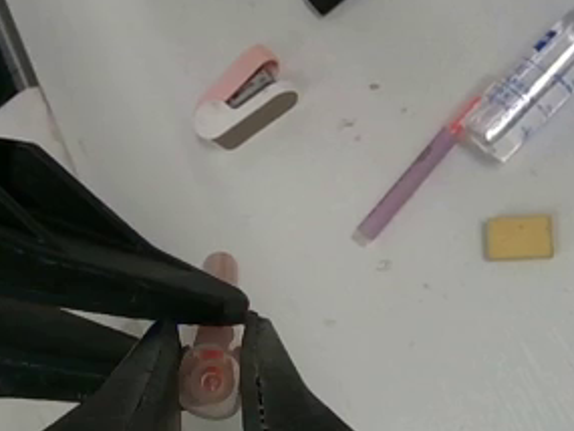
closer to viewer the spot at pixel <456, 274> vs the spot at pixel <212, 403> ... the spot at pixel <212, 403>
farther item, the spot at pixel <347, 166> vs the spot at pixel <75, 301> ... the spot at pixel <347, 166>
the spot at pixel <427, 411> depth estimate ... 43.8 centimeters
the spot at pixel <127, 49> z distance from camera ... 55.9 centimeters
